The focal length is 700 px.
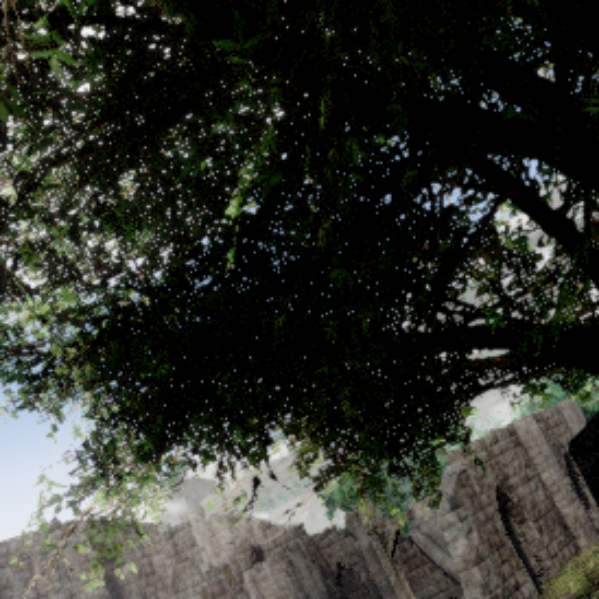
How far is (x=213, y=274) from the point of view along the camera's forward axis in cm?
343

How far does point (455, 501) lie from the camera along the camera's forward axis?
23.0 meters

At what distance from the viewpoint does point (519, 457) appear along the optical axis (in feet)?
89.3

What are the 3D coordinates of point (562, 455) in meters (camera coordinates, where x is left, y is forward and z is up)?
(-11.81, 29.55, -7.09)

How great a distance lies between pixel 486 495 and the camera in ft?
79.8

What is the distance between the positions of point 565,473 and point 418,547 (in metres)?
7.73

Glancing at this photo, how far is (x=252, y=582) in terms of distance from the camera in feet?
130

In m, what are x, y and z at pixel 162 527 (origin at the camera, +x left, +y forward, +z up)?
(7.26, 38.66, -12.74)

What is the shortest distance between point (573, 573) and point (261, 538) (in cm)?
2778

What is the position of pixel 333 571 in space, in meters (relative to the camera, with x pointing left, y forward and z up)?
(-1.91, 35.69, -14.41)

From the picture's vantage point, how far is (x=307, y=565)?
36.4 metres

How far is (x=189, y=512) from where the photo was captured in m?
51.0

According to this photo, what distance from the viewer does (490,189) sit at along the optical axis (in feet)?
11.9

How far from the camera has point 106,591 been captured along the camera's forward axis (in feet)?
113

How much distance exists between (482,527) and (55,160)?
2315cm
